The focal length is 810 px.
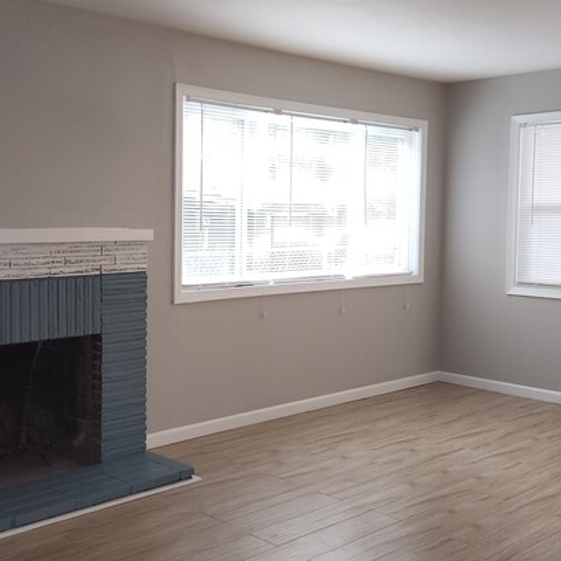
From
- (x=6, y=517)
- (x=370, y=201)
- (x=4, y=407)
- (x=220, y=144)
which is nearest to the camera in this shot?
(x=6, y=517)

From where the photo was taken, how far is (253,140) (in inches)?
207

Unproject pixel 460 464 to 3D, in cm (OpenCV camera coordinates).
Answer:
(102, 104, 469)

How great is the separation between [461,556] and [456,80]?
4236mm

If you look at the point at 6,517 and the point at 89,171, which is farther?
the point at 89,171

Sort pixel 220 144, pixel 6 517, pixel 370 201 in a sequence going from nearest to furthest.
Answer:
pixel 6 517 → pixel 220 144 → pixel 370 201

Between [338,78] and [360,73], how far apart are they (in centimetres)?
27

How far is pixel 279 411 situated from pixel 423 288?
6.15 ft

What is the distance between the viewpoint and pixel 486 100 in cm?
652

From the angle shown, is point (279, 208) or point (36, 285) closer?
point (36, 285)

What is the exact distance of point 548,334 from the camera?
624 cm

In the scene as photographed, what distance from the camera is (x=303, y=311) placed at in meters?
5.68

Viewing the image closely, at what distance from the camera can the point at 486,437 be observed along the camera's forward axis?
5267 mm

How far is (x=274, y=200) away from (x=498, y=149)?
6.94ft

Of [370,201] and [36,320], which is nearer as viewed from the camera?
[36,320]

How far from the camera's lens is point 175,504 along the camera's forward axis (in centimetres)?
386

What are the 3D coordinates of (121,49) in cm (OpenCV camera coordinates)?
(-89, -128, 445)

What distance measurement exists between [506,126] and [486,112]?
22cm

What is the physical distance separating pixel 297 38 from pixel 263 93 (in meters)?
0.44

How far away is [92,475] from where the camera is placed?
4.04 meters

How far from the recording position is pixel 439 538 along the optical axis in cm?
359

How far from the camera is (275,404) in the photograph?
5527 mm

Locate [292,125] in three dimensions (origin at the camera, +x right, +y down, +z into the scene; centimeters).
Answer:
(8, -105, 550)
